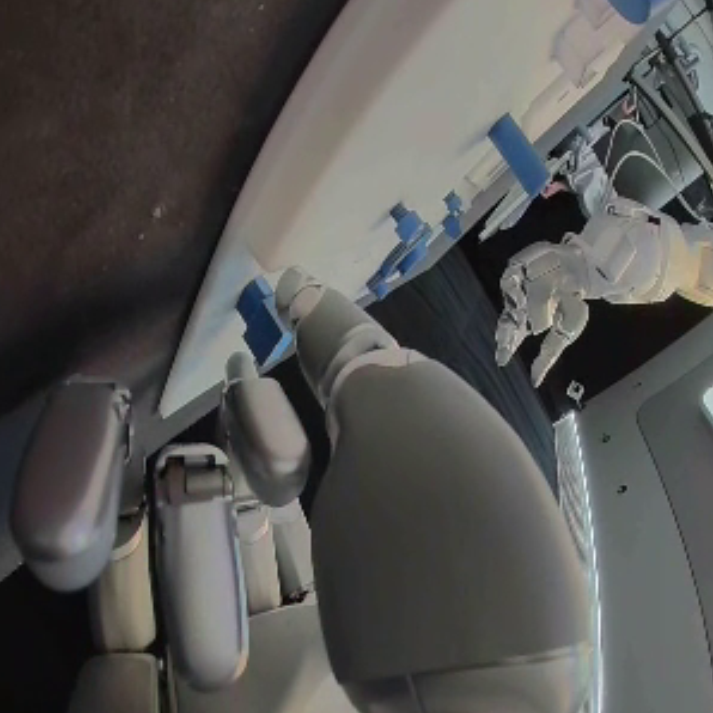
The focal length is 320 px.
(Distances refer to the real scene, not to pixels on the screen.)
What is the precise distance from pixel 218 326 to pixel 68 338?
0.257 feet

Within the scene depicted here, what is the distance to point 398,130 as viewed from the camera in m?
0.09

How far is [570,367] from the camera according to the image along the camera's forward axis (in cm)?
241.4

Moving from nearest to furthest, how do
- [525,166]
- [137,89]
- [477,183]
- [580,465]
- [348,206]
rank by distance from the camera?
[137,89] → [348,206] → [525,166] → [477,183] → [580,465]

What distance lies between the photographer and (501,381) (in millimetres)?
2104

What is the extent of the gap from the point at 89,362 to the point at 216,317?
0.06m

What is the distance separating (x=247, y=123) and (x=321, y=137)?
0.02 meters

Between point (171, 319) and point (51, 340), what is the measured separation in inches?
2.07

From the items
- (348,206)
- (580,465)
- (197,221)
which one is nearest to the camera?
(197,221)

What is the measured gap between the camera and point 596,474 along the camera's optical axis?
1.82 m

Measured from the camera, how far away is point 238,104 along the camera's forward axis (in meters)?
0.07

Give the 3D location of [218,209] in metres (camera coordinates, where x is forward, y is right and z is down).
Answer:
(0.092, -0.042, -0.038)

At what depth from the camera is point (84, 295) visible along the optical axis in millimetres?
66

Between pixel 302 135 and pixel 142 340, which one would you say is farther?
pixel 142 340

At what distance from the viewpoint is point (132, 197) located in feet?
0.20

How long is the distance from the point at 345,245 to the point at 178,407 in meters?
0.14

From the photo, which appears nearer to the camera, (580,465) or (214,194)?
(214,194)

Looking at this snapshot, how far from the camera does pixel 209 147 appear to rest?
7.0 cm

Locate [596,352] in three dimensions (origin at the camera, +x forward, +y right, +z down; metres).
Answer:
(2.301, 2.023, -0.088)

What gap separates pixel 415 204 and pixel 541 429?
261.7 cm

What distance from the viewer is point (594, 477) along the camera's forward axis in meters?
1.82

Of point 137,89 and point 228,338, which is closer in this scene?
point 137,89

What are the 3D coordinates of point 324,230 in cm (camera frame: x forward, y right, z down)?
(11.6, -1.1, -3.7)
